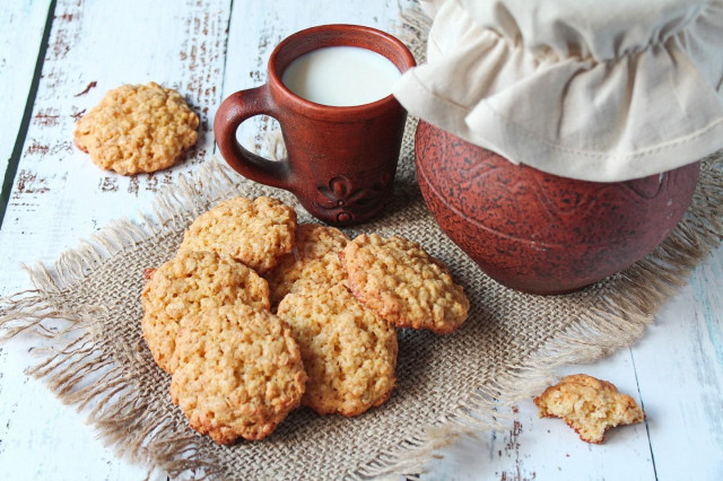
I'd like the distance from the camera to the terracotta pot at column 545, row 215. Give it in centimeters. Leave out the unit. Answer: 53.3
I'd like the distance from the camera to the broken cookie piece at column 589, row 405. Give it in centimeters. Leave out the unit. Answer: 56.6
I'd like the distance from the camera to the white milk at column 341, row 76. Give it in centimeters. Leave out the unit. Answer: 60.7
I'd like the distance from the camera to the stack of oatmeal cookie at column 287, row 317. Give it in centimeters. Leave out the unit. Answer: 56.8
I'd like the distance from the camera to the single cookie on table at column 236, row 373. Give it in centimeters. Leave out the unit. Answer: 53.8
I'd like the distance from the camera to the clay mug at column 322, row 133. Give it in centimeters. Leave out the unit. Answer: 58.5
